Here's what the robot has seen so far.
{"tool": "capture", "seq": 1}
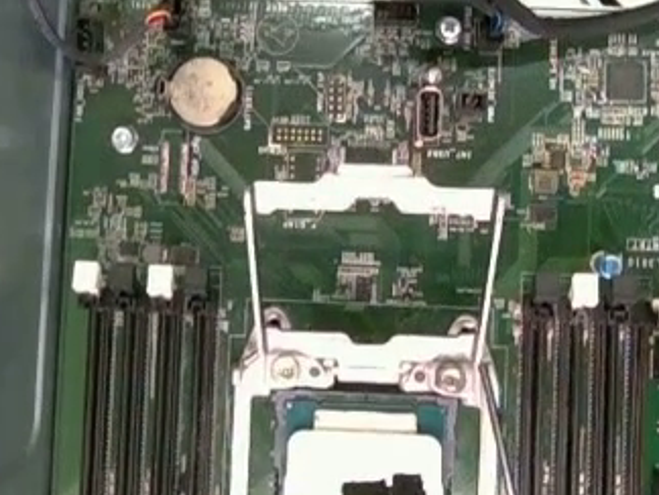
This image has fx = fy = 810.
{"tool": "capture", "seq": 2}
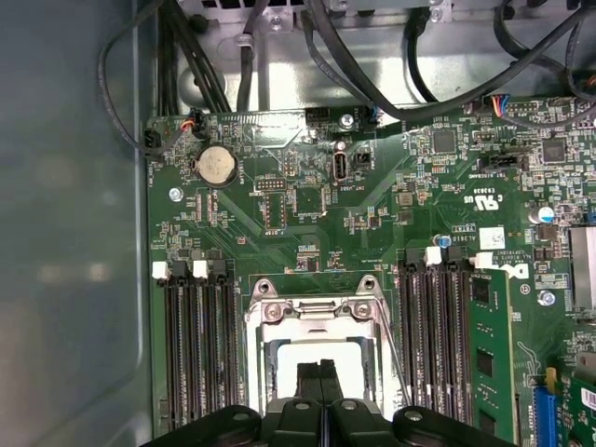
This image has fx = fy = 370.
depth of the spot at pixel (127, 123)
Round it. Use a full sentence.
From where the picture was taken, the spot at pixel (127, 123) is about 19 centimeters away.
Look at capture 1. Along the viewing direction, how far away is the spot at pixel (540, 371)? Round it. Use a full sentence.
From the lens, the spot at pixel (540, 371) is about 23 centimeters away.
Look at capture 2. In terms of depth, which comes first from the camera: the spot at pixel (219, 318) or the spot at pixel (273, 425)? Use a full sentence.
Of the spot at pixel (219, 318) and the spot at pixel (273, 425), nearest the camera position is the spot at pixel (273, 425).
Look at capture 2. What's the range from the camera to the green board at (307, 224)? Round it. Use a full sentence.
The estimated depth of the green board at (307, 224) from the camera is 20 centimeters.
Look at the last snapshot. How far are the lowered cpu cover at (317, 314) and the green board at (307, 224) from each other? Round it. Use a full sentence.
The distance of the lowered cpu cover at (317, 314) from the green board at (307, 224) is about 5 centimeters.
